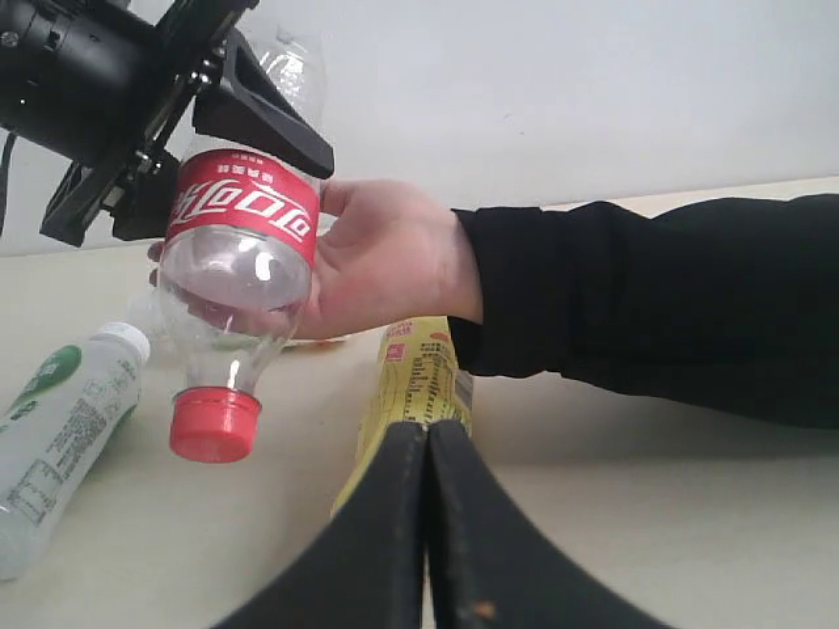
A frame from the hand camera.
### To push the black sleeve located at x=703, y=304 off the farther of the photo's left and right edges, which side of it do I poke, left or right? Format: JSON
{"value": "right"}

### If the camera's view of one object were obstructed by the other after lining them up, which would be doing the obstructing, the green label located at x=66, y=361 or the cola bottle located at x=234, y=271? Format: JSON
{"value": "the cola bottle"}

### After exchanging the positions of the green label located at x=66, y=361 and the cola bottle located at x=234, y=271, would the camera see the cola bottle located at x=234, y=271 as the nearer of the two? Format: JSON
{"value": "no"}

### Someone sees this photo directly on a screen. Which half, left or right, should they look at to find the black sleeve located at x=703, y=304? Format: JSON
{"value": "right"}

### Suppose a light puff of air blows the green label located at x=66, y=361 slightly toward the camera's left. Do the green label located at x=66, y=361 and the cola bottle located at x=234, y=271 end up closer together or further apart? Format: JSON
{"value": "further apart"}

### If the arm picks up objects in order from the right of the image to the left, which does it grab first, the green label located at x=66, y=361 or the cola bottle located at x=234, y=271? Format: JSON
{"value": "the cola bottle"}

